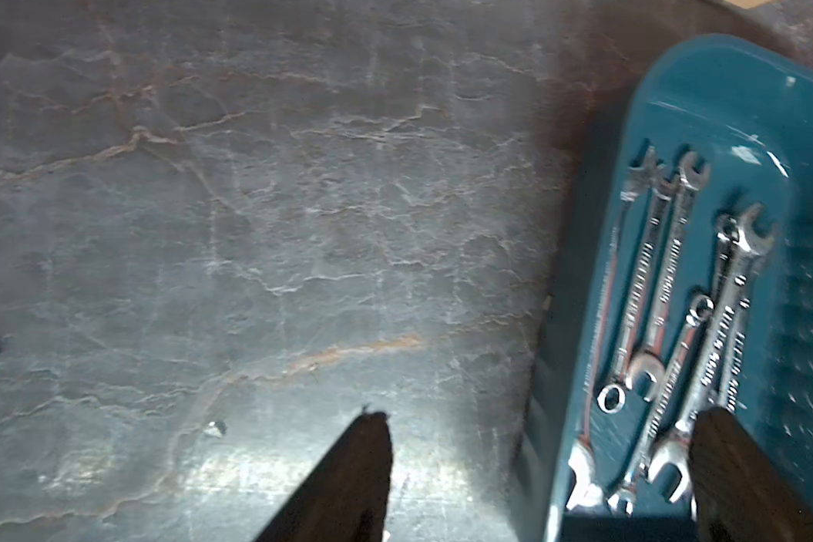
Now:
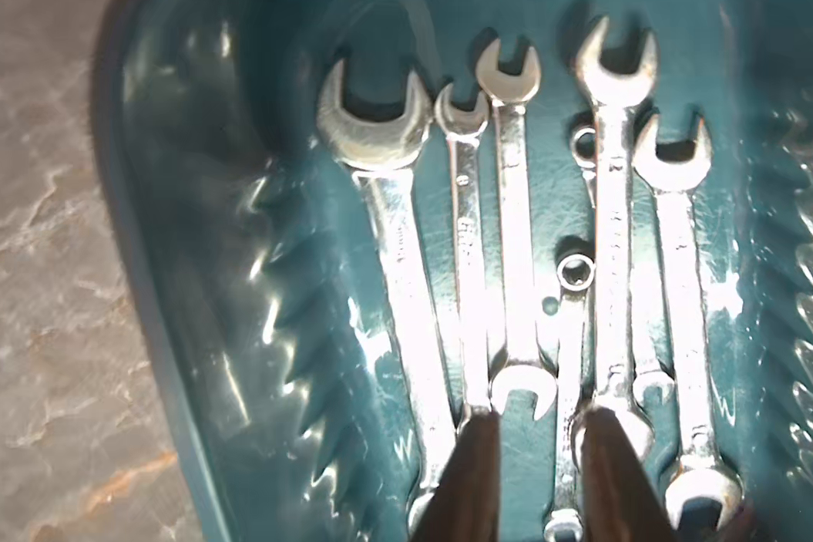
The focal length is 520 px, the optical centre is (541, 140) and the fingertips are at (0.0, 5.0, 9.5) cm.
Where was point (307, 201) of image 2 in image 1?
[609, 198]
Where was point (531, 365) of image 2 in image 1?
[655, 358]
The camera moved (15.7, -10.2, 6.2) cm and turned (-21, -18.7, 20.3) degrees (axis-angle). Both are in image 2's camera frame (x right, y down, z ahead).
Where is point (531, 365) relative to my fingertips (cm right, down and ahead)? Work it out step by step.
Match in image 1: (655, 358)
Lens distortion: small
Corrected for the turn = (655, 358) rotated by (21, 18.7, -20.3) degrees = (880, 87)
Disparity in x = 880 - 531 = 349 px
Pixels from centre = 880 - 541 = 339 px
Depth = (focal length * move right - pixels from centre * move ahead) / disparity = (520 * 15.7 - 339 * 6.2) / 349 = (8164 - 2101.8) / 349 = 6062.2 / 349 = 17.4 cm
Right of the camera ~ -0.3 cm
Down from the camera ~ 7.1 cm
From the fingertips = (right, down, depth) - fingertips = (-0.3, 7.1, 17.4) - (0.0, 5.0, 9.5) = (-0.3, 2.1, 7.9) cm
Between the fingers? no
